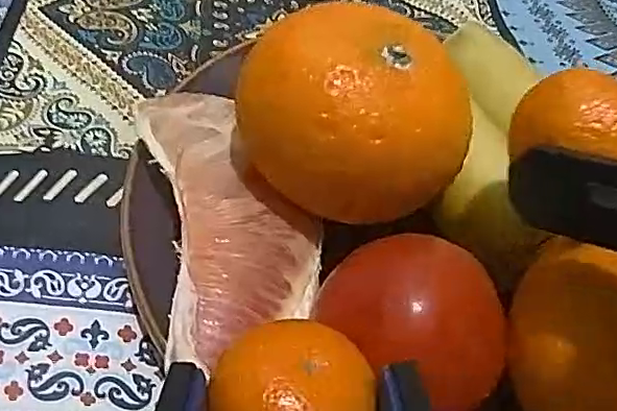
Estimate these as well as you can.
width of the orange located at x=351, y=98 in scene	6.0cm
